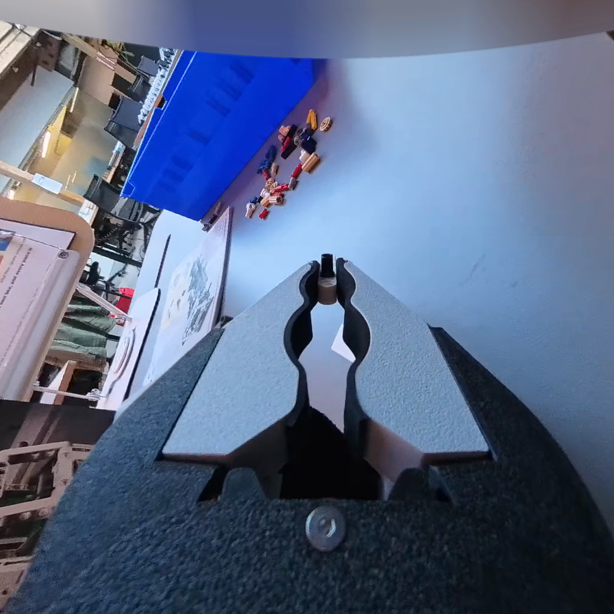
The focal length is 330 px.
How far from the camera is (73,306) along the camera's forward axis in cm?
312.5

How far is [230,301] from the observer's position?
0.324 metres

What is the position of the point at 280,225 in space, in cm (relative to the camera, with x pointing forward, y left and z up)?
(29.1, 2.2, 7.2)

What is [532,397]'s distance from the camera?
0.344 ft

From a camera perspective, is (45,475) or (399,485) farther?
(45,475)

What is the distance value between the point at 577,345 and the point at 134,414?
0.127 metres

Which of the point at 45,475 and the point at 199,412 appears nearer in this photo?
the point at 199,412

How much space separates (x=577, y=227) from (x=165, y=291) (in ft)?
1.736

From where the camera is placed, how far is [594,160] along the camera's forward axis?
0.111 m

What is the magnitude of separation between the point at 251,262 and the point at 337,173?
0.386 ft

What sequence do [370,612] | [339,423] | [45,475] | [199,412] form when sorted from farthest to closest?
[45,475]
[339,423]
[199,412]
[370,612]

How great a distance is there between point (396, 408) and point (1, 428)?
419mm

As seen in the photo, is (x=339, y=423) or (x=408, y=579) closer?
(x=408, y=579)

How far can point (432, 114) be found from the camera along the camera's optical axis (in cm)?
18.4

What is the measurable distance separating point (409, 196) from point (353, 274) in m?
0.087

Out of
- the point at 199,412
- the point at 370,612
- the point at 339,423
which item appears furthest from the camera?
the point at 339,423

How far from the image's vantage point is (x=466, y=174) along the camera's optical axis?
6.01 inches

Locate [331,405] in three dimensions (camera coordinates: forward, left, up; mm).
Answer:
(176, -14, -52)

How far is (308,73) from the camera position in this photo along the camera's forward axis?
0.331m

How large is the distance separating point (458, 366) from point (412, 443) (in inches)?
1.06

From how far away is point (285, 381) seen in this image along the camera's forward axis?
0.262ft

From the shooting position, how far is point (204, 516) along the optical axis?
5.3 cm

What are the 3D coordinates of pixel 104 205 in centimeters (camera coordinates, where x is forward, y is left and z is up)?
(435.8, 254.7, 129.2)
